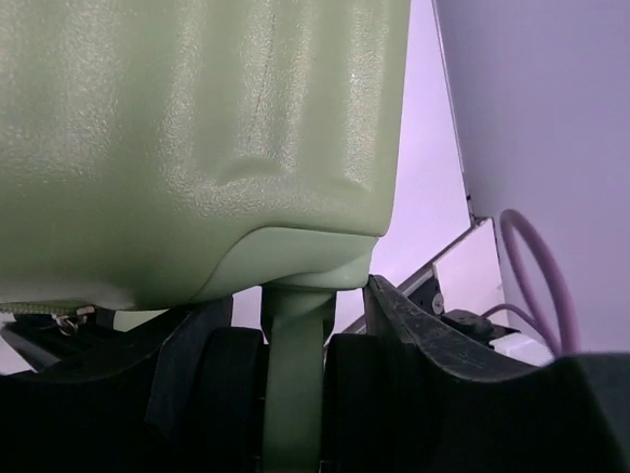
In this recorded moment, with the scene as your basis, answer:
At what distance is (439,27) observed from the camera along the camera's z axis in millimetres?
585

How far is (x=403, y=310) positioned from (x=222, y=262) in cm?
4.6

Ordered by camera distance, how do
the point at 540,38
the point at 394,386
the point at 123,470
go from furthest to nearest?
the point at 540,38 → the point at 394,386 → the point at 123,470

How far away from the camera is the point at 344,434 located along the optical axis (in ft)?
0.31

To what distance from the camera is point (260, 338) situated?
0.387ft

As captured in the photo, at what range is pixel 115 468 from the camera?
6.6 cm

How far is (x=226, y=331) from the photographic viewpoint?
11.7 cm

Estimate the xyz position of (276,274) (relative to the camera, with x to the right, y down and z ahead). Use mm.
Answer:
(-9, 9, 101)

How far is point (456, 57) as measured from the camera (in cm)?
64.5

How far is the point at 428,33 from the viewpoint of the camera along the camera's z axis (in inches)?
22.26

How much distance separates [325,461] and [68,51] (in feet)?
0.34

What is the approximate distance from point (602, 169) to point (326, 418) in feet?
2.05

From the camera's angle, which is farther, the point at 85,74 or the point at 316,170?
the point at 316,170

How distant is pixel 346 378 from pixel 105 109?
78mm

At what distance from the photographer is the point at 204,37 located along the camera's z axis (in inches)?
3.34

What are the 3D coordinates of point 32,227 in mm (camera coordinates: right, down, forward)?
(-52, -2, 78)

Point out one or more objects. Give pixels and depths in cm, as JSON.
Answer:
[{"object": "shell", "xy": [183, 119], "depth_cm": 8.5}, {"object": "green fork", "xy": [294, 379], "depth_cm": 10.7}]

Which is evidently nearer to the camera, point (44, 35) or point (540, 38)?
point (44, 35)
